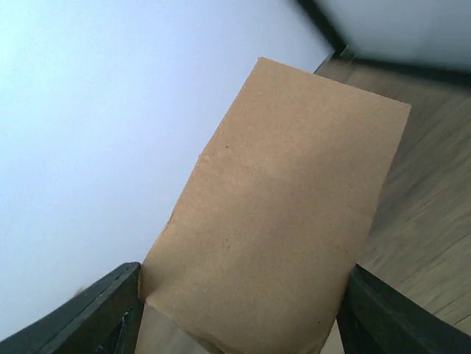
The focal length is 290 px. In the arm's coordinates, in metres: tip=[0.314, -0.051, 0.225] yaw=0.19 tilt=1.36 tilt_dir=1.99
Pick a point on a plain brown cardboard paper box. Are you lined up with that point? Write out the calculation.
Plain brown cardboard paper box: at (247, 265)
Going straight down, the gripper lands at: (238, 280)
Offset right in the picture: about 0.010 m
Offset up in the picture: about -0.001 m
Picture right, in the arm's axes = (cos(yaw), sin(yaw)) = (cos(0.19), sin(0.19)) = (0.982, 0.189)
Picture up, in the arm's axes = (-sin(yaw), cos(yaw)) = (-0.189, 0.982)
Move = offset right * picture right + offset up * picture up = 0.010 * (0.982, 0.189) + (-0.001) * (-0.189, 0.982) = (0.010, 0.001) m
Target = tip + move = (0.314, -0.051) + (0.010, 0.001) = (0.324, -0.050) m
Length of the move = sqrt(0.010^2 + 0.001^2) = 0.010 m
Lined up (within 0.02 m)? 0.010 < 0.02, so yes
